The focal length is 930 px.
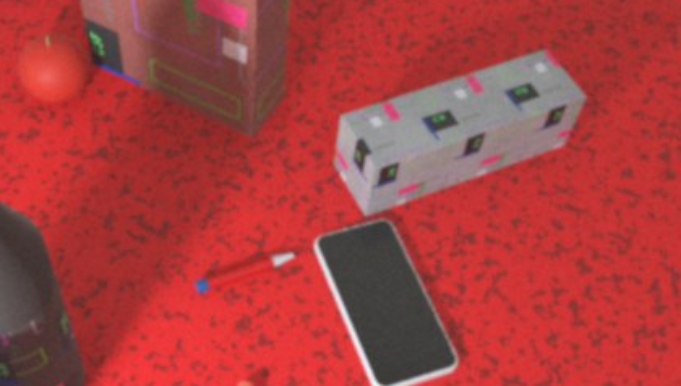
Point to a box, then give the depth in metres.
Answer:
(456, 130), 0.823 metres

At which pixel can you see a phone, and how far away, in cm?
(385, 305), 78.5 cm

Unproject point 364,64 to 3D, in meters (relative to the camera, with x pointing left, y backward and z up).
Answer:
(-0.024, -0.959, 0.132)

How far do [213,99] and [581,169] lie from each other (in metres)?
0.356

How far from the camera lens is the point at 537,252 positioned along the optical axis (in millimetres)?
841

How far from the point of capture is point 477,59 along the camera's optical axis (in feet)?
3.206

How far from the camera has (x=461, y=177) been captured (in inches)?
34.33

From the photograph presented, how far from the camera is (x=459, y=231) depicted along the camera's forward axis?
2.779 ft

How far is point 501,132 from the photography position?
84.0cm

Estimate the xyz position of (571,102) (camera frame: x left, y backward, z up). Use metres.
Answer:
(-0.209, -0.857, 0.081)

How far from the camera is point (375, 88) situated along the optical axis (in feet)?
3.087

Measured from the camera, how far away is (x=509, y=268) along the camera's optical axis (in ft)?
2.717

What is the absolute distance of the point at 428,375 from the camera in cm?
75.1
